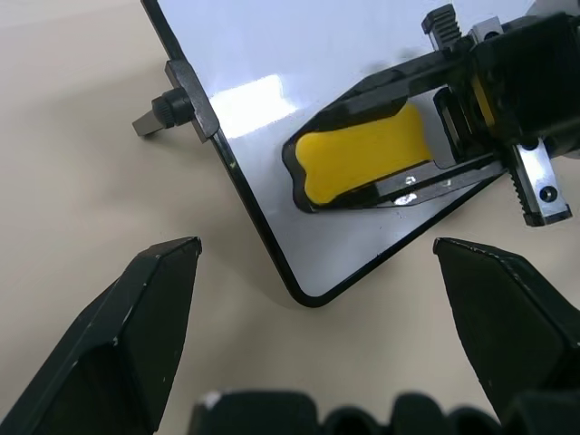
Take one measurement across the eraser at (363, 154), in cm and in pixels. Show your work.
True size ≈ 5.1 cm
Opposite edges: (305, 172), (424, 136)
Size in pixels = √((424 − 305)² + (172 − 136)²) = 124 px
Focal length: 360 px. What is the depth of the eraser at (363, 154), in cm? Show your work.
Distance = focal length × true size / size in pixels = 360 × 5.1 / 124 = 14.8 cm
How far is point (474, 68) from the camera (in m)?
0.13
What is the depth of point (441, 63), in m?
0.14
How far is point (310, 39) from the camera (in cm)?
14.5
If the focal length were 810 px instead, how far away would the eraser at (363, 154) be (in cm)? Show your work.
Distance = focal length × true size / size in pixels = 810 × 5.1 / 124 = 33.3 cm
